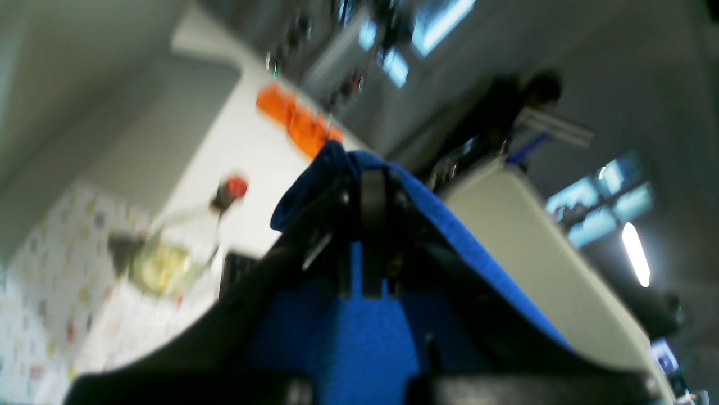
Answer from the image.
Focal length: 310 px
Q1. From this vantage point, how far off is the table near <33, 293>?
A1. 35 centimeters.

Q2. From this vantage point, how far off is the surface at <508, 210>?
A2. 89 centimeters.

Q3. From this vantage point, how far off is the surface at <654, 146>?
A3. 238 centimeters.

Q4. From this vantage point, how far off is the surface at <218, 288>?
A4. 51 centimeters.

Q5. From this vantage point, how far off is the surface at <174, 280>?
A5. 46 centimeters.

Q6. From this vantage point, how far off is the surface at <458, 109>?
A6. 231 centimeters.

